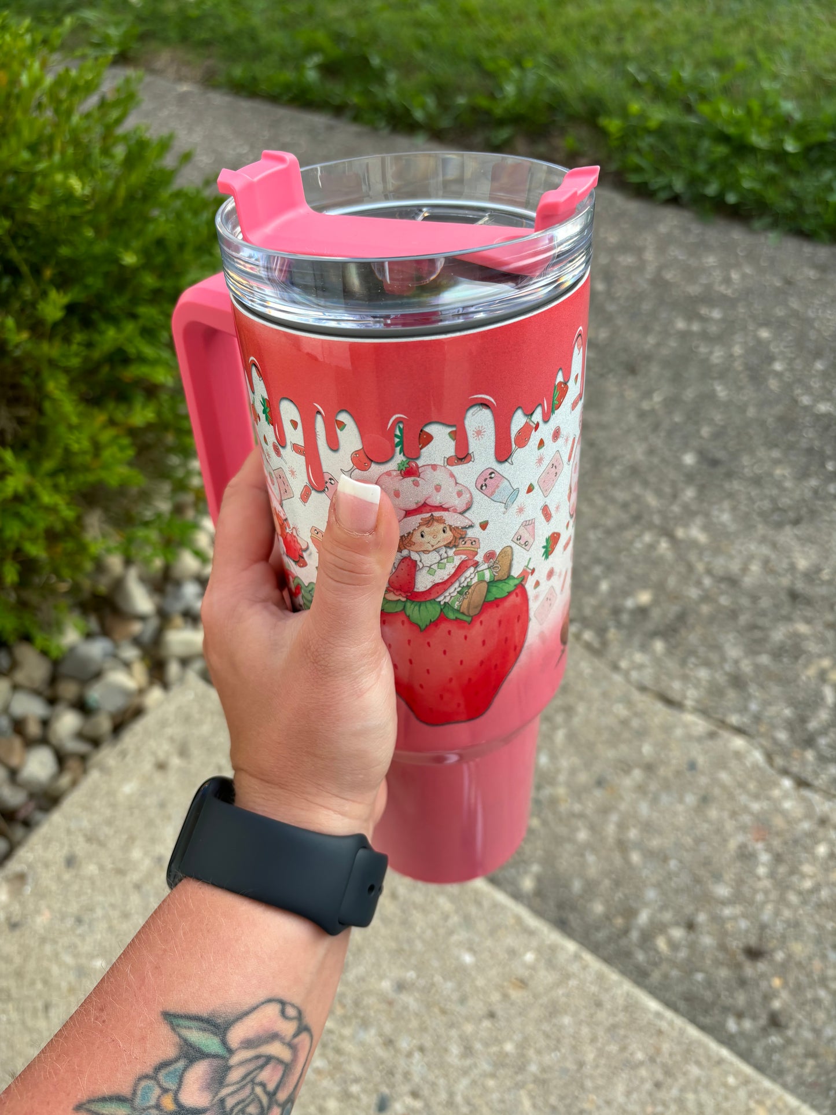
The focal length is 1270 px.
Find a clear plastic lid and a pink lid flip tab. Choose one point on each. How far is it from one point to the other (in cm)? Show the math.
Clear plastic lid: pixel (419, 279), depth ≈ 34.3 cm
Pink lid flip tab: pixel (371, 234), depth ≈ 37.0 cm
Difference across the image ≈ 2.3 cm
Depth difference = 37.0 − 34.3 = 2.7 cm
Total distance = √(difference across the image² + depth difference²) = √(2.3² + 2.7²) = 3.5 cm
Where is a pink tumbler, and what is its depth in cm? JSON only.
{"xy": [430, 419], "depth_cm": 35.5}
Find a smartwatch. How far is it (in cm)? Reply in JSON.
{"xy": [277, 862], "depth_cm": 39.1}
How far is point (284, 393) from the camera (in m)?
0.364
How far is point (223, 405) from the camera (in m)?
0.438
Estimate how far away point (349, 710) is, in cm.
39.3
